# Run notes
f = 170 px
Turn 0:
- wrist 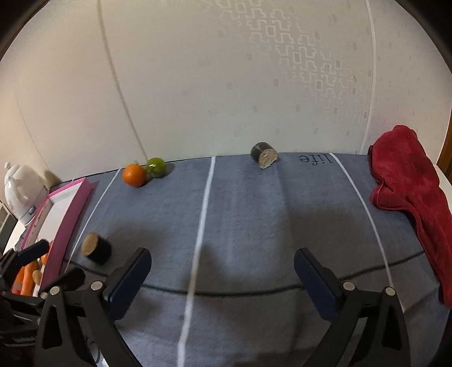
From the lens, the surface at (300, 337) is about 0.093 m away.
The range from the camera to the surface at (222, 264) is 0.157 m.
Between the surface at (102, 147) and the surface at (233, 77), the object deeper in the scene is the surface at (102, 147).
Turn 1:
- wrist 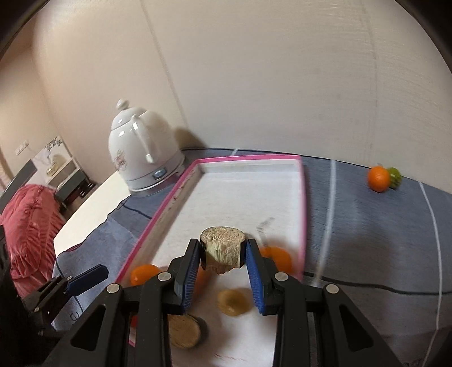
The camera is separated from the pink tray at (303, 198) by 0.183 m.
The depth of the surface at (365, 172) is 0.214 m.
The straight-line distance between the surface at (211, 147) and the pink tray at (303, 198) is 0.268 m.
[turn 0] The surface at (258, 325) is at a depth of 0.109 m.
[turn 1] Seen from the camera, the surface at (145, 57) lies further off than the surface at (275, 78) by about 0.061 m.
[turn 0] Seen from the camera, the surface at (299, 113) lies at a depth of 0.216 m.
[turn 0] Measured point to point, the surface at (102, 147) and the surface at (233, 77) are 0.280 m apart.
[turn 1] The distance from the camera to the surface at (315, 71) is 0.174 m.
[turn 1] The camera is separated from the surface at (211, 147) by 0.394 m.
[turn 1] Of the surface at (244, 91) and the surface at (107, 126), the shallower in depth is the surface at (244, 91).
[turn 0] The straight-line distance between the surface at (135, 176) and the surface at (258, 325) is 0.254 m.
